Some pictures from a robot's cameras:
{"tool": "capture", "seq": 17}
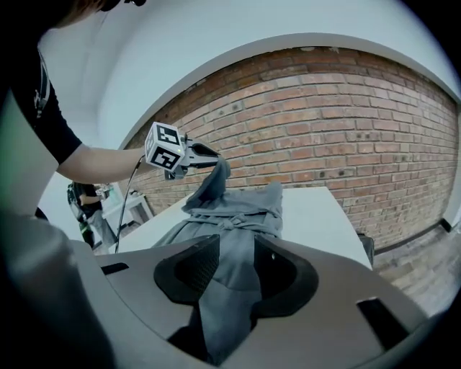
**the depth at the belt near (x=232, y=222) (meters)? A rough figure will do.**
0.29 metres

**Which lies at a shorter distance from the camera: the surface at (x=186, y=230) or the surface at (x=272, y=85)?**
the surface at (x=186, y=230)

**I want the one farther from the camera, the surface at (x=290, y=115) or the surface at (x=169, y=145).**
the surface at (x=290, y=115)

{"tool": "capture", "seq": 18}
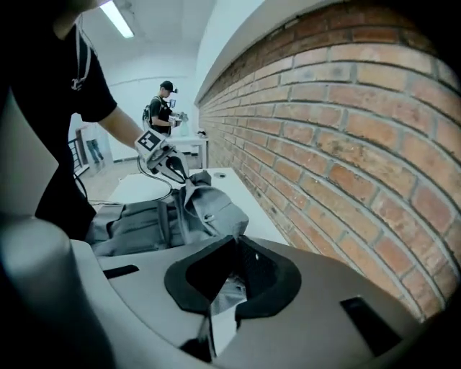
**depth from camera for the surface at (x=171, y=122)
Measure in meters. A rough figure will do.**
1.36 metres

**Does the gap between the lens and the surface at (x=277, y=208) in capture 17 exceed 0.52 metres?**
no

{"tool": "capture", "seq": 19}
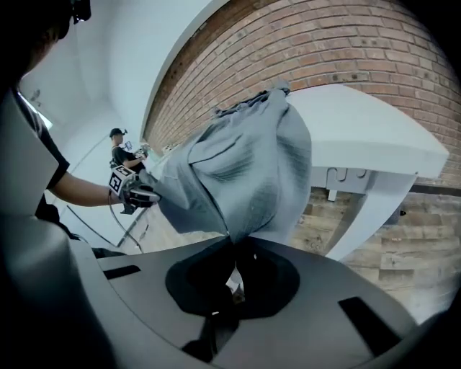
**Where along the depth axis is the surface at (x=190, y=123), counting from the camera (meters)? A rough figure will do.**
1.06 metres

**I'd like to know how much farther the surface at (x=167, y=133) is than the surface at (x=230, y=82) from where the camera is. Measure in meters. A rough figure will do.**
0.87 metres

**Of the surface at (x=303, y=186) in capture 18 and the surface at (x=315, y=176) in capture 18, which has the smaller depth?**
the surface at (x=315, y=176) in capture 18

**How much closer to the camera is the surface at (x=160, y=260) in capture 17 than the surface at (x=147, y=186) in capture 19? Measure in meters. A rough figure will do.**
0.29 metres

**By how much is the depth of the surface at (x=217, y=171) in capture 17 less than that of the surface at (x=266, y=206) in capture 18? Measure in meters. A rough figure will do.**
0.13 metres

